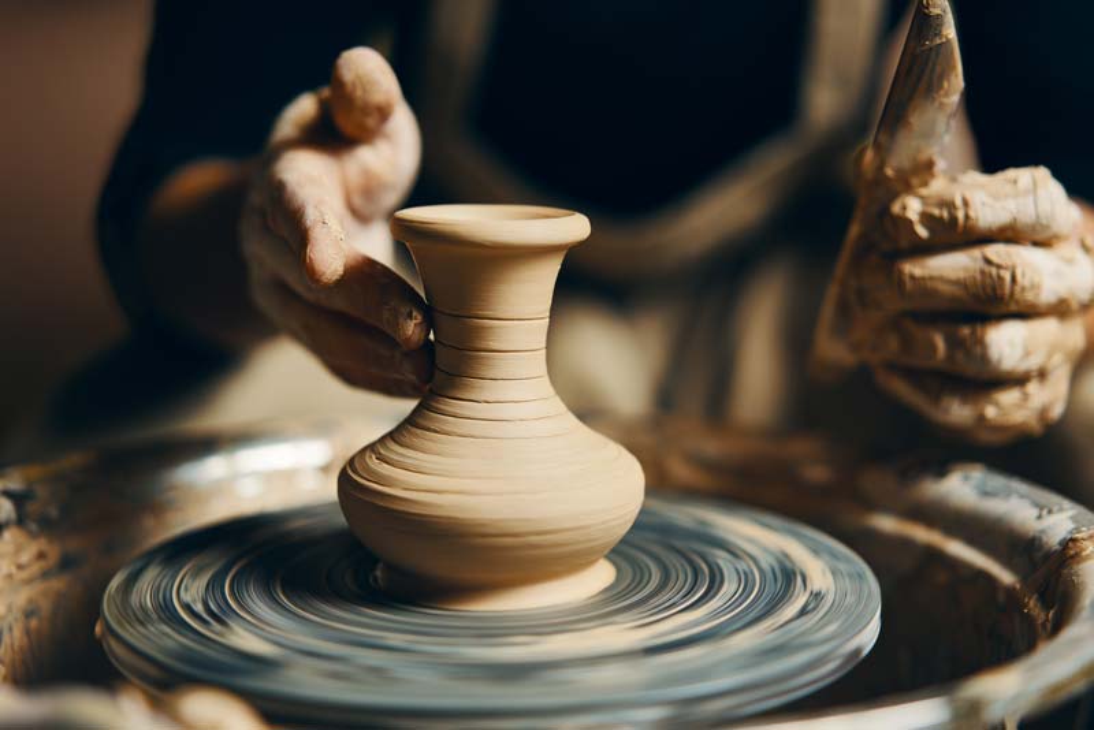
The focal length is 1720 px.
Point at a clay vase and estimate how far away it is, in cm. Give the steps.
Location: (491, 432)
Opposite edges: (488, 205), (494, 607)
Span in pixels = sqrt((494 - 488)**2 + (607 - 205)**2) = 402 px
Real span ~ 13.3 cm
Distance = focal length * real span / span in pixels = 1720 * 13.3 / 402 = 56.9 cm
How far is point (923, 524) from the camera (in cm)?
68.2
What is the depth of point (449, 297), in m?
0.58
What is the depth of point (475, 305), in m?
0.57
